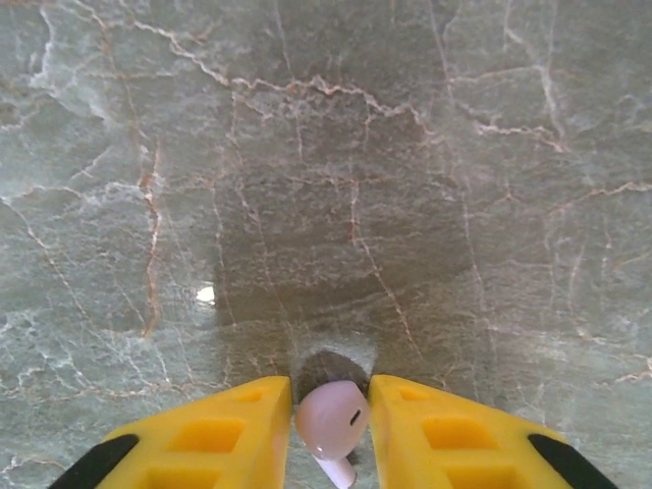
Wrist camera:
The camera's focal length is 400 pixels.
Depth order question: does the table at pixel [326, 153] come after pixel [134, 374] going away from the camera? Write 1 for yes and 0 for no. 0
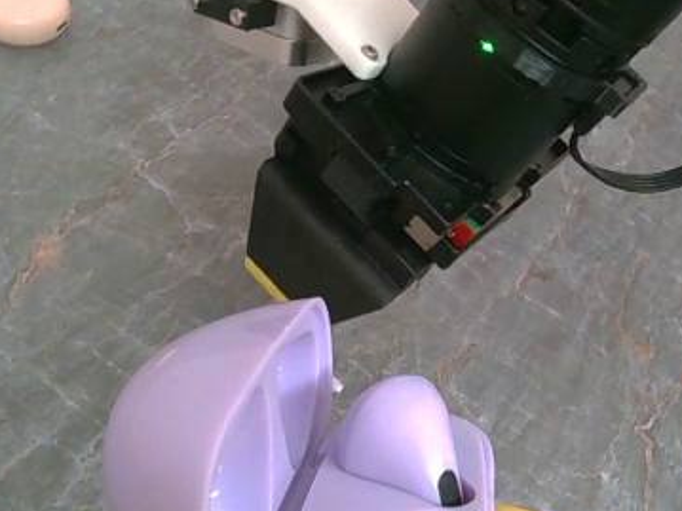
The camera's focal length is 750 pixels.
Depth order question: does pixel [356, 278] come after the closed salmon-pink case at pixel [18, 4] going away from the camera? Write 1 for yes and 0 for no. 0
